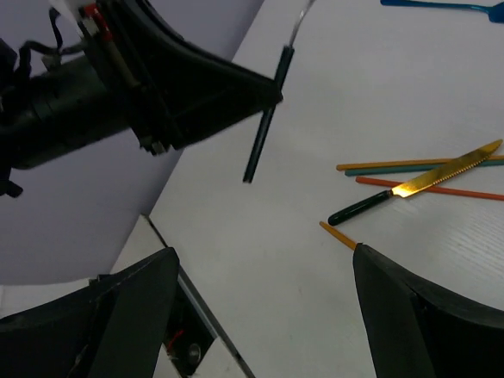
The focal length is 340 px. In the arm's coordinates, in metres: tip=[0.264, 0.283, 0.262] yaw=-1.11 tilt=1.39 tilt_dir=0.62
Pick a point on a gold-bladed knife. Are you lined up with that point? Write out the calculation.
Gold-bladed knife: at (413, 185)
Where the gripper would land, going straight down: (441, 315)
Gap right in the image ≈ 0.003 m
Gap up in the image ≈ 0.130 m
Image right, in the arm's axes = (cos(yaw), sin(yaw)) = (cos(-1.11), sin(-1.11)) = (0.445, -0.896)
Image up, in the arm's axes = (-sin(yaw), cos(yaw)) = (0.896, 0.445)
Move = gap right × image right + gap up × image up = 0.003 × (0.445, -0.896) + 0.130 × (0.896, 0.445) = (0.118, 0.055) m
New position = tip + move = (0.264, 0.283) + (0.118, 0.055) = (0.382, 0.338) m
Length of the move = √(0.118² + 0.055²) = 0.130 m
Lined up (within 0.02 m)? 0.130 ≥ 0.02, so no
